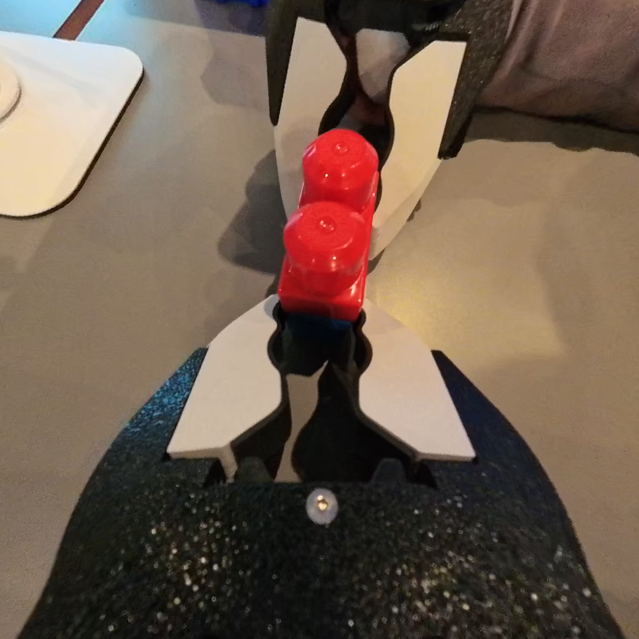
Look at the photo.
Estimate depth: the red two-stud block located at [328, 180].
0.090 metres
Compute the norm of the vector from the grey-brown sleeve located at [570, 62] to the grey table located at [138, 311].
0.309 metres
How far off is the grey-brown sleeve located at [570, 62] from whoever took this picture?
0.172 metres
